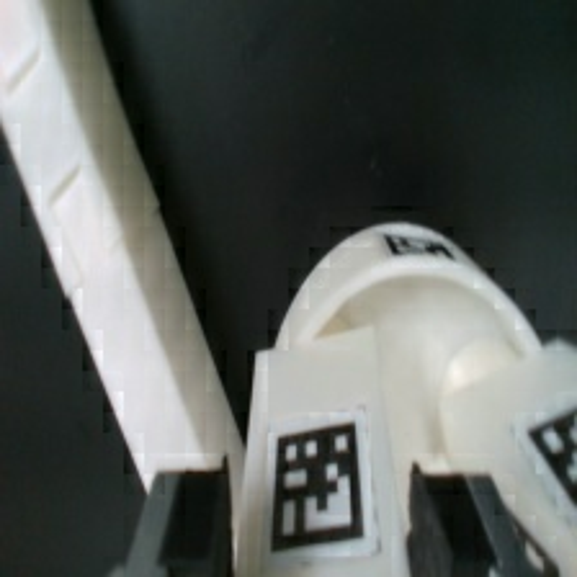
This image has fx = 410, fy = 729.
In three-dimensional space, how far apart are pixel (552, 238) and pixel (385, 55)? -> about 0.070 m
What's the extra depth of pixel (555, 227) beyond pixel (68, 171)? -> about 0.024 m
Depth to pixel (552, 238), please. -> about 0.145 m
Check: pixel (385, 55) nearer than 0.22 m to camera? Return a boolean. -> true
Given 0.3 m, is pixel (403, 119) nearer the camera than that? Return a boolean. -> true
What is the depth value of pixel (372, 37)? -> about 0.138 m
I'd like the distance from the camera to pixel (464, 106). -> about 0.140 m
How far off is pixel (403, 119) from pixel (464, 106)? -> about 0.021 m
